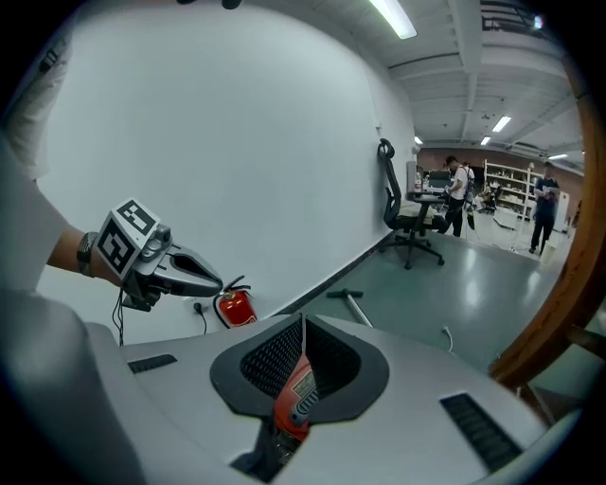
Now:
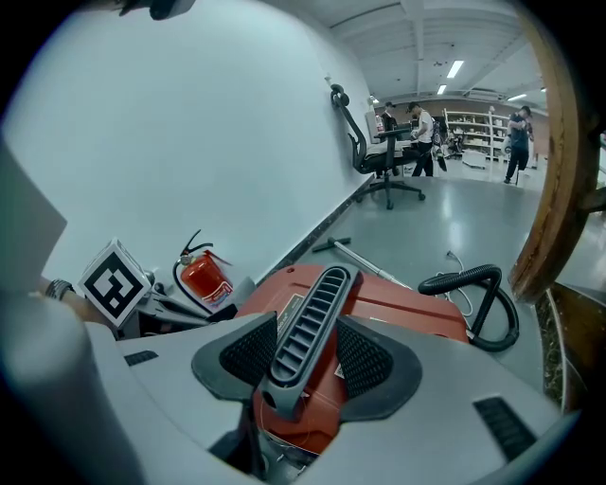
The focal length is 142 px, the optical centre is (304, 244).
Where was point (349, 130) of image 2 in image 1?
[388, 185]
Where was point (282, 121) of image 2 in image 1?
[328, 177]
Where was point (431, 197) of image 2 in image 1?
[449, 264]
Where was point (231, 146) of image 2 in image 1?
[280, 200]
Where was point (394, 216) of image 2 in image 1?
[409, 276]
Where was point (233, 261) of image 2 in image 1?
[260, 295]
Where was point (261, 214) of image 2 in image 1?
[292, 260]
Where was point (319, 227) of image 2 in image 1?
[338, 273]
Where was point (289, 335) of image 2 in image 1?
[307, 395]
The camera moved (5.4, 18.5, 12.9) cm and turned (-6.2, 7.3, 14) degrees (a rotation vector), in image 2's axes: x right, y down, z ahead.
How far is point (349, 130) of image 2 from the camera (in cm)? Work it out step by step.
In image 1: (388, 185)
Lens distortion: too large to triangulate
Estimated depth ~ 126.6 cm
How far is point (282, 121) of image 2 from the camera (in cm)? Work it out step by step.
In image 1: (328, 177)
Lens distortion: too large to triangulate
Estimated depth ~ 67.2 cm
